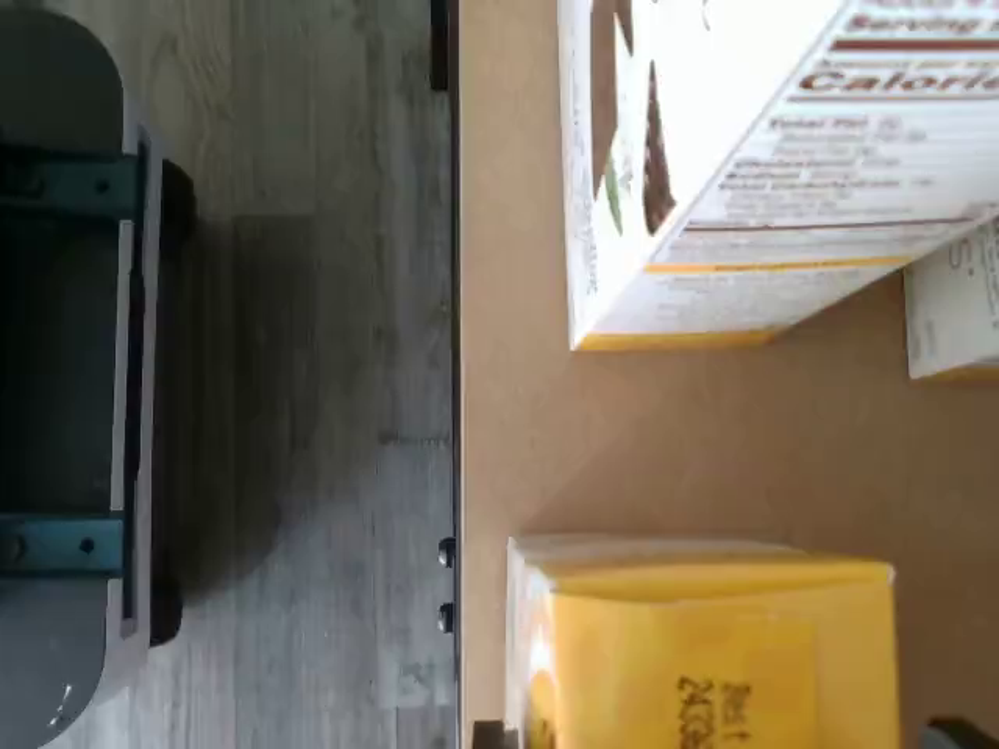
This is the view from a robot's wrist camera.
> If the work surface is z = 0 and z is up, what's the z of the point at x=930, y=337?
Its height is 0.015 m.
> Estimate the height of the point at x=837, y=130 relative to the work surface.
It's 0.156 m up.
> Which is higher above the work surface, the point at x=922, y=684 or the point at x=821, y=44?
The point at x=821, y=44 is higher.
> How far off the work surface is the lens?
It's 0.255 m up.
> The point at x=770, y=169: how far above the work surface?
It's 0.145 m up.
